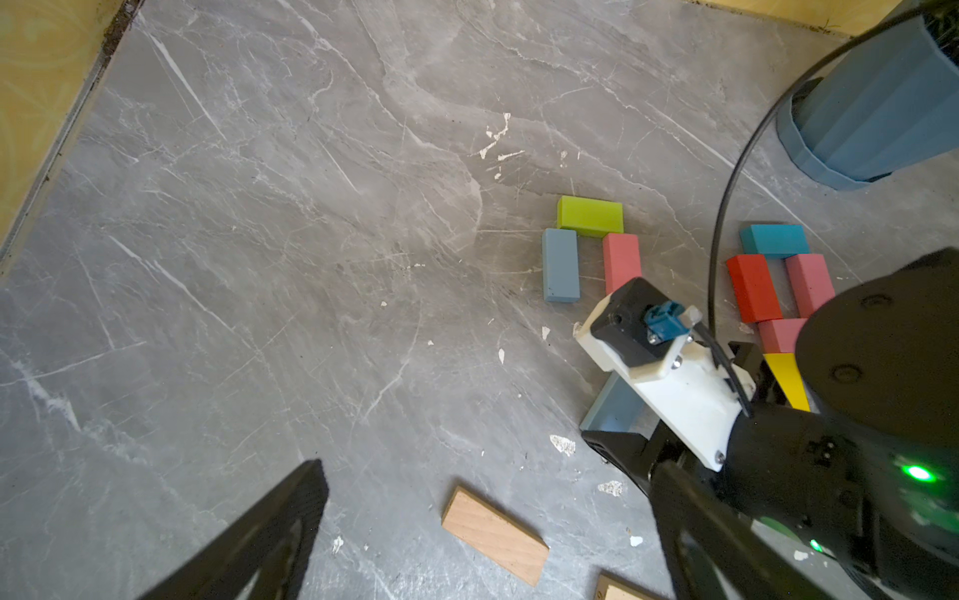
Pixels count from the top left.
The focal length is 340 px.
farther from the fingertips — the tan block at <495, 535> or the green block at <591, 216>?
The green block.
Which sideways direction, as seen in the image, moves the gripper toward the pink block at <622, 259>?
Right.
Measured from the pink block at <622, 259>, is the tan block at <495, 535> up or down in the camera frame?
Down.
